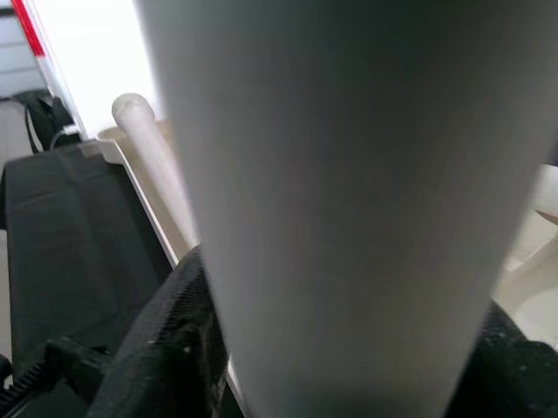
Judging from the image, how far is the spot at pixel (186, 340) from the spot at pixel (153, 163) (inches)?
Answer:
It comes to 14in.
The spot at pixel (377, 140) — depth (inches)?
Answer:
Close to 2in.
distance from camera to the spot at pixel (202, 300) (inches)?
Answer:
About 3in.
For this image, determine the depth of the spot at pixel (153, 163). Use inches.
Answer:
The camera is 15in from the spot at pixel (153, 163).
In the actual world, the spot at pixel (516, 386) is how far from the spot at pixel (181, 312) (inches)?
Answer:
Somewhere around 2in.
